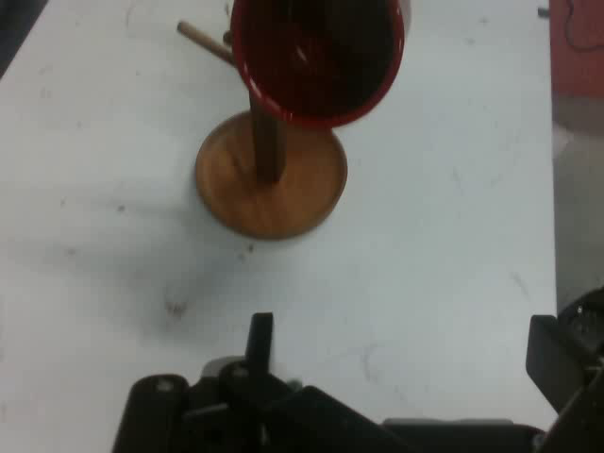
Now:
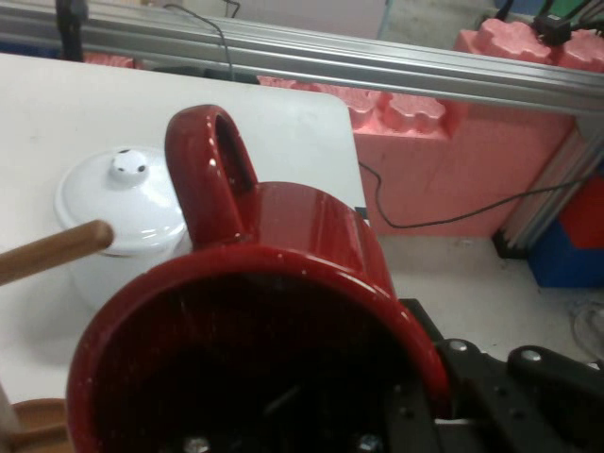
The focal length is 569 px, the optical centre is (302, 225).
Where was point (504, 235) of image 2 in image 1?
out of view
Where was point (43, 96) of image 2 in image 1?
out of view
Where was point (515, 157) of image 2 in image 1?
out of view
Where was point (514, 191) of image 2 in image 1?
out of view
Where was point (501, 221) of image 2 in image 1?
out of view
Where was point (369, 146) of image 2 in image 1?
out of view
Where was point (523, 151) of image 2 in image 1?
out of view
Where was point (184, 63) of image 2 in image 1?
out of view
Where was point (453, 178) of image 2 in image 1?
out of view
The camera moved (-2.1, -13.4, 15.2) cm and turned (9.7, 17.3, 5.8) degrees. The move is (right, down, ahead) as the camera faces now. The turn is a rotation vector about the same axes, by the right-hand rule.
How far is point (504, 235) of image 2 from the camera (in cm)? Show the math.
Same point in image 1: out of view, so can't triangulate
Depth ≈ 149.4 cm
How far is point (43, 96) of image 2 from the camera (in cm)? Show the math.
Same point in image 1: out of view, so can't triangulate
Depth ≈ 65.8 cm
